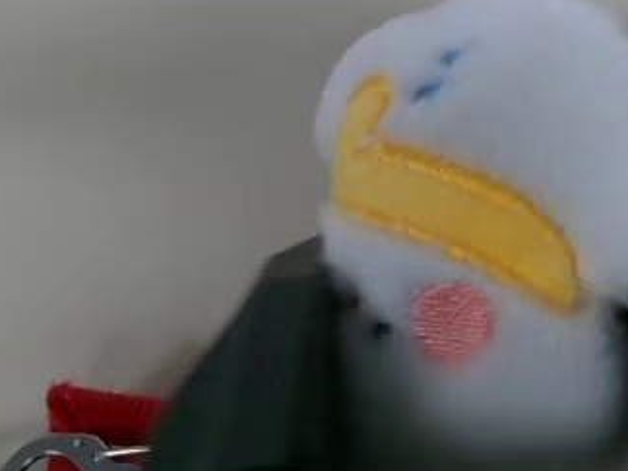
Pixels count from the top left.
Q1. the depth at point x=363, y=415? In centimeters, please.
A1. 7.9 cm

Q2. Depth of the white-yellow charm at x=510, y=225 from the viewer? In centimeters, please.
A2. 7.2 cm

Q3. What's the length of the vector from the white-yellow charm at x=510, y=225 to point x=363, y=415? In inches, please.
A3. 1.0 in

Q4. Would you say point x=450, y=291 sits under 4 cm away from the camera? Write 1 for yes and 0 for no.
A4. 0

